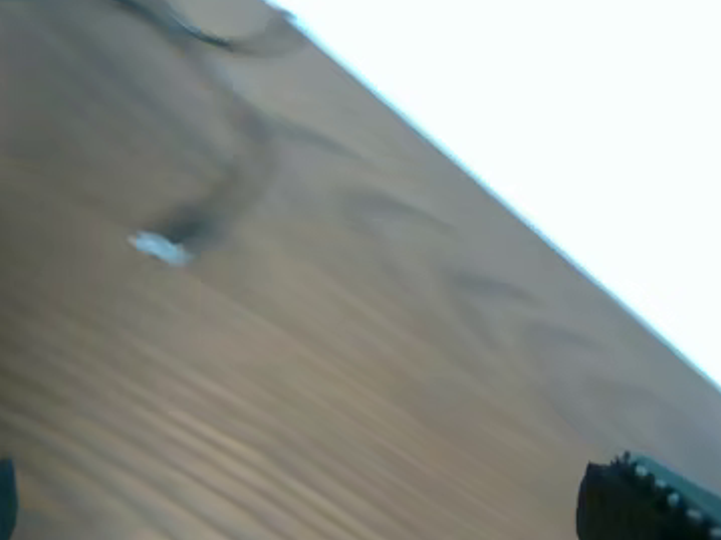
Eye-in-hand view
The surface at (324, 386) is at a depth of 16 inches.
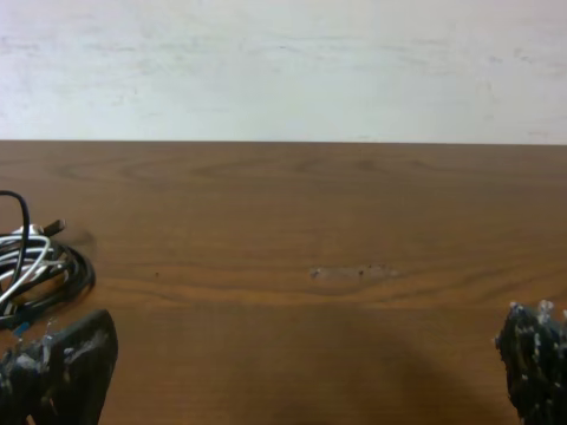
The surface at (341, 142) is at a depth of 24 inches.
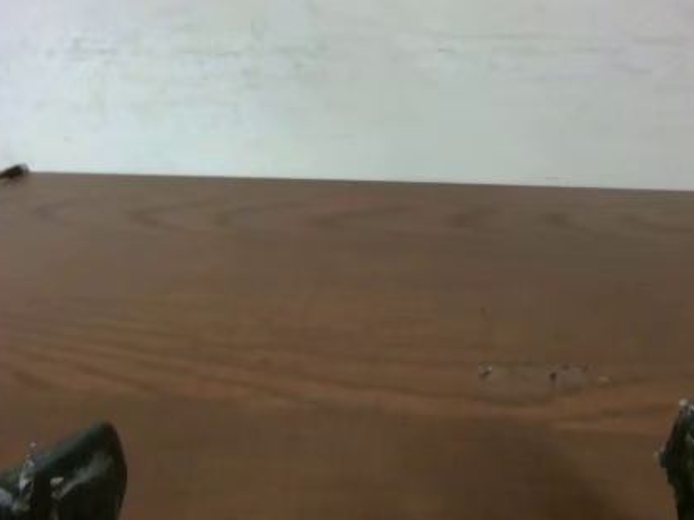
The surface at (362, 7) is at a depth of 21 inches.
